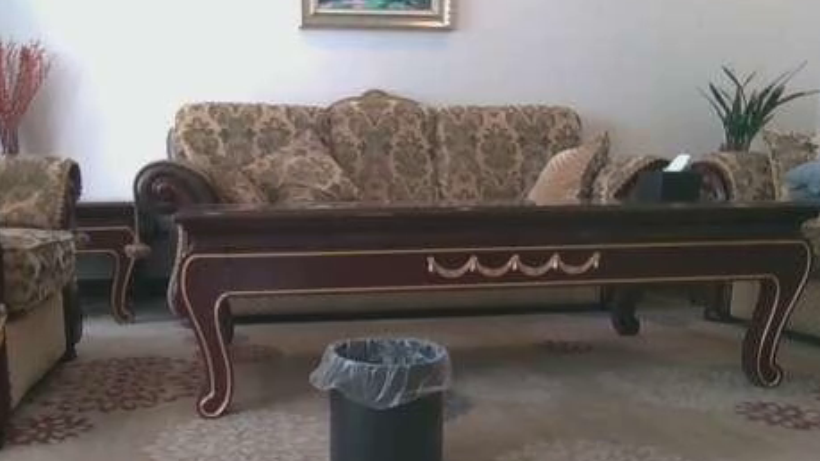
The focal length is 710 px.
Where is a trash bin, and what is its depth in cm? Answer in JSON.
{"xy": [384, 385], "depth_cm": 121.0}
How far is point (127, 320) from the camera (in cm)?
296.6
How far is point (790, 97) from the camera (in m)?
3.716
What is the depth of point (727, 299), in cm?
275.9
